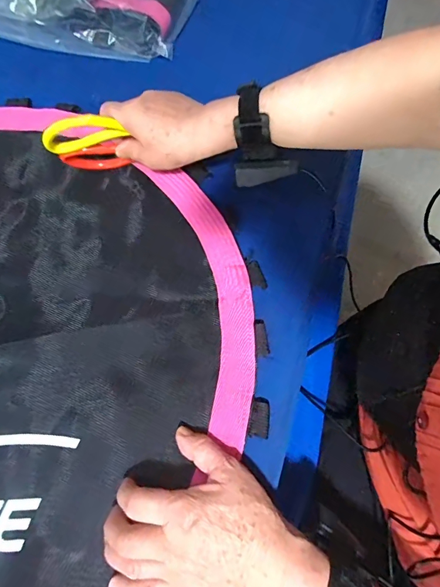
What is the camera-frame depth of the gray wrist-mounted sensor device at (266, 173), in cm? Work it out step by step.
Edges: (235, 175), (298, 171)
Actual size across the view ≈ 6.8 cm
Size in pixels = √((298 − 235)² + (175 − 171)²) = 63 px
Focal length ≈ 380 px
Depth = focal length × actual size / size in pixels = 380 × 6.8 / 63 = 41.0 cm
